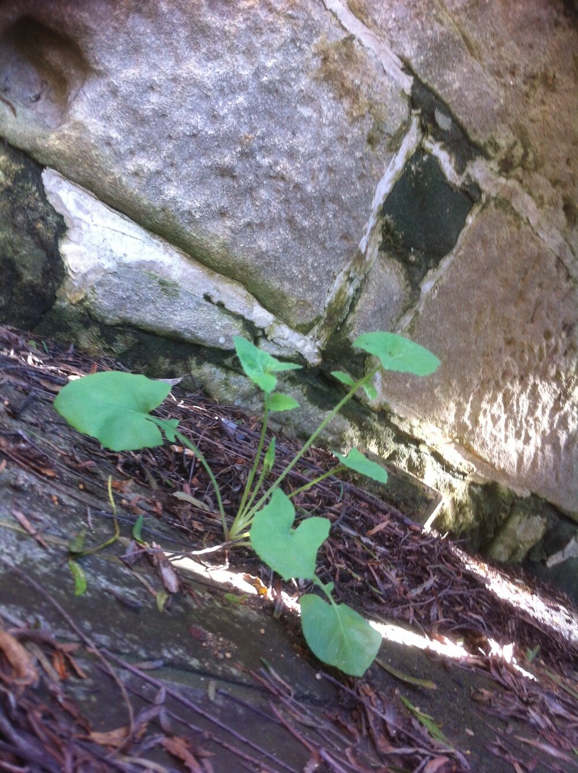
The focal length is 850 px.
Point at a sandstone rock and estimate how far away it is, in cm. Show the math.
Location: (154, 280)
Opposite edges: (47, 195), (314, 362)
Size in pixels = sqrt((314 - 47)^2 + (362 - 195)^2) = 315 px
Real size: about 35.3 cm
Depth = focal length * real size / size in pixels = 850 * 35.3 / 315 = 95.3 cm
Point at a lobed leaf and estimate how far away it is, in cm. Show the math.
Location: (114, 409)
Opposite edges: (56, 398), (173, 419)
Size in pixels = sqrt((173 - 56)^2 + (419 - 398)^2) = 119 px
Real size: about 9.7 cm
Depth = focal length * real size / size in pixels = 850 * 9.7 / 119 = 69.3 cm
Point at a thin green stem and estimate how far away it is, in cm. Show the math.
Location: (312, 439)
Opposite edges: (249, 515), (379, 365)
Size in pixels = sqrt((379 - 249)^2 + (515 - 365)^2) = 198 px
Real size: about 17.4 cm
Depth = focal length * real size / size in pixels = 850 * 17.4 / 198 = 74.7 cm
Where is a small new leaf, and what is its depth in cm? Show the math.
Location: (287, 538)
Opposite edges: (265, 505), (312, 577)
Size in pixels = sqrt((312 - 265)^2 + (577 - 505)^2) = 86 px
Real size: about 6.5 cm
Depth = focal length * real size / size in pixels = 850 * 6.5 / 86 = 64.2 cm
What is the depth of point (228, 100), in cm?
93.0
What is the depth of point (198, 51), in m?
0.92
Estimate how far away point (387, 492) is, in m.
1.06
